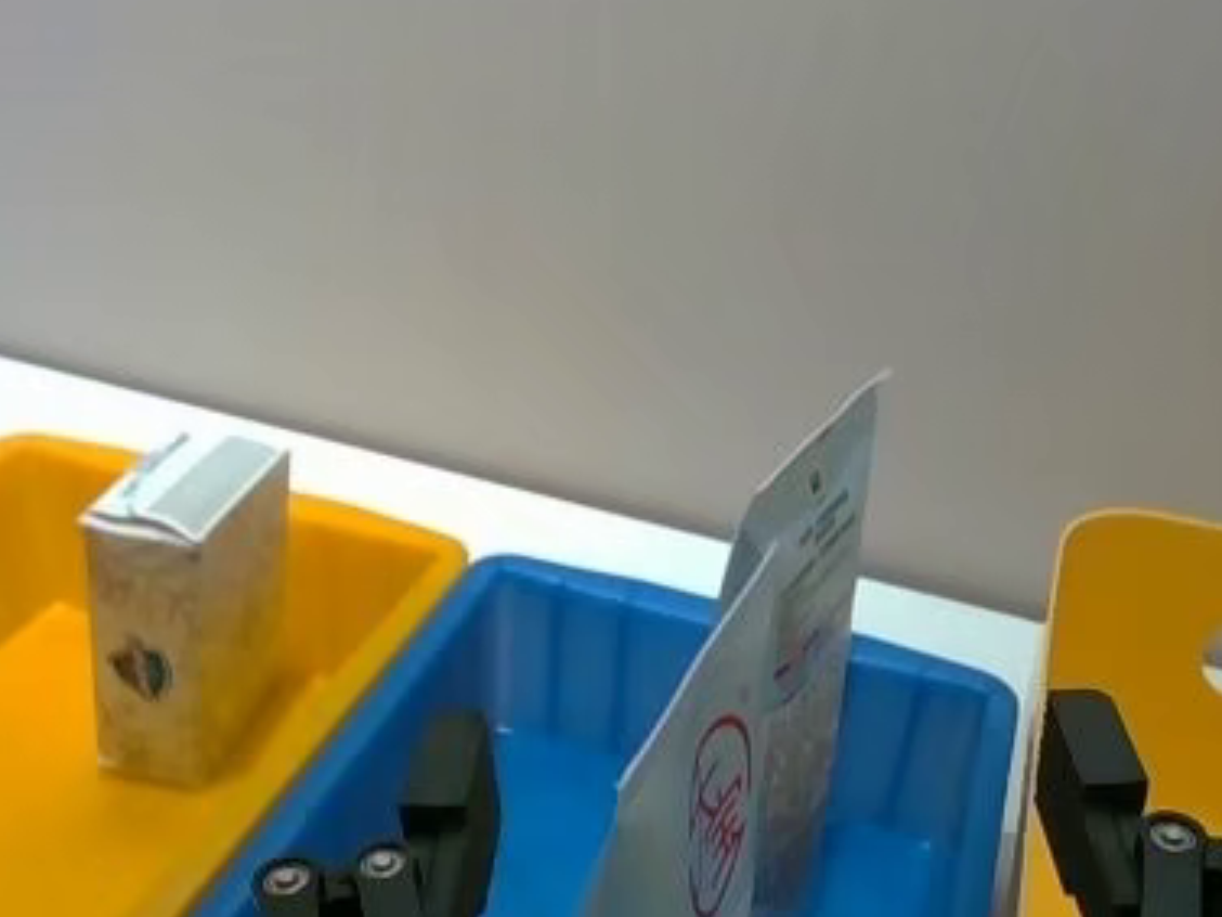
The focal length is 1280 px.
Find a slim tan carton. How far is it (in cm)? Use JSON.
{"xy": [186, 616], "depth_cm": 33.7}
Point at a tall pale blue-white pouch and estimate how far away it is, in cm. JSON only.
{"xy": [739, 762], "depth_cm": 23.2}
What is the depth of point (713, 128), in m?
0.474
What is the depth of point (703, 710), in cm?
20.9
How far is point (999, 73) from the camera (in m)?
0.438
